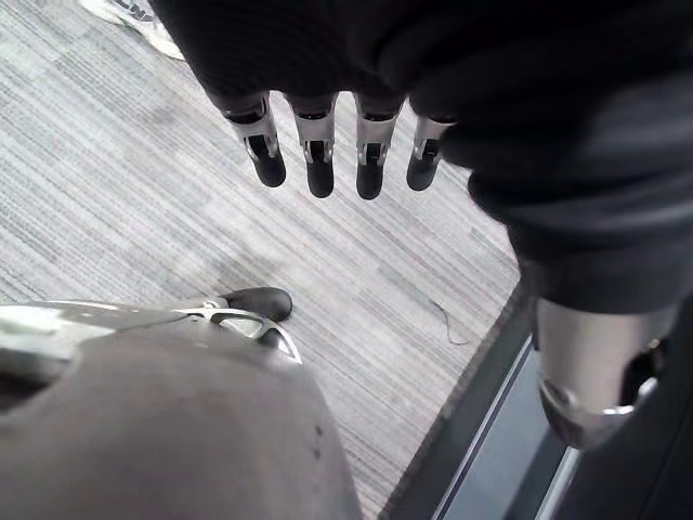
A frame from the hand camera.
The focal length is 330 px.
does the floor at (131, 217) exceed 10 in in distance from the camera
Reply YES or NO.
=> YES
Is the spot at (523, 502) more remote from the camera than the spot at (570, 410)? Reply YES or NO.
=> YES
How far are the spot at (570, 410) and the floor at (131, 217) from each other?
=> 24.6 in
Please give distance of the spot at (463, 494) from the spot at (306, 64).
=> 22.6 in
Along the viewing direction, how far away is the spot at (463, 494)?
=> 18.8 in
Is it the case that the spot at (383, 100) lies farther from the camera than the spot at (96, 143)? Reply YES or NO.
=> NO
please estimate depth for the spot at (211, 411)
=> 5.0 in
